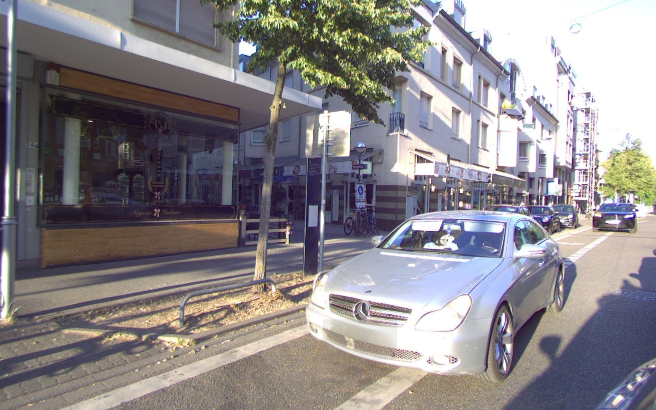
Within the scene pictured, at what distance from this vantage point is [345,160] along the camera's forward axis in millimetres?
18400

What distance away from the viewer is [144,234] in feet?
27.6

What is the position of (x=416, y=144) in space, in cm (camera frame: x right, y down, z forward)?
(408, -272, 1861)

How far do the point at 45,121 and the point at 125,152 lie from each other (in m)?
11.1

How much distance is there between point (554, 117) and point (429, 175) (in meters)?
30.7

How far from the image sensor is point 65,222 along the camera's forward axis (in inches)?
281

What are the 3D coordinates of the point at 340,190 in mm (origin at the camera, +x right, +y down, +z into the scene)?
(641, -732, 20749)

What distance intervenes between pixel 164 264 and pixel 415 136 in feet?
45.1

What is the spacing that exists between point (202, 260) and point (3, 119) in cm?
547

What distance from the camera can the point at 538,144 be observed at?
112ft

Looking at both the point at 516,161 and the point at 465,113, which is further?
the point at 516,161

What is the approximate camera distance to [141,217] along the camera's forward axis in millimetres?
8299

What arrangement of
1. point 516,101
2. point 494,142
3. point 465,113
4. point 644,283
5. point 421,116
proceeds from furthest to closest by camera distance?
point 516,101 > point 494,142 > point 465,113 > point 421,116 > point 644,283

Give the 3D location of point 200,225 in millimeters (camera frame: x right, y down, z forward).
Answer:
(-3129, 484, 9504)

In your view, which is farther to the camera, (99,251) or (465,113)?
(465,113)

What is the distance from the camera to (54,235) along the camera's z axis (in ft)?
23.0

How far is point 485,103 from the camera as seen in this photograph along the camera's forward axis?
26087 mm

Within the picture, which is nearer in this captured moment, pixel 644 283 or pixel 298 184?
pixel 644 283

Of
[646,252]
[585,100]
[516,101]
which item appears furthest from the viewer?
[585,100]

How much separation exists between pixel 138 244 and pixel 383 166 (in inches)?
481

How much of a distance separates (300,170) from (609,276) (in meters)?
15.4

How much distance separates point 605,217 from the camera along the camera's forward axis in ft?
75.8

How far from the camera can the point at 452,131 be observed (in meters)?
22.0
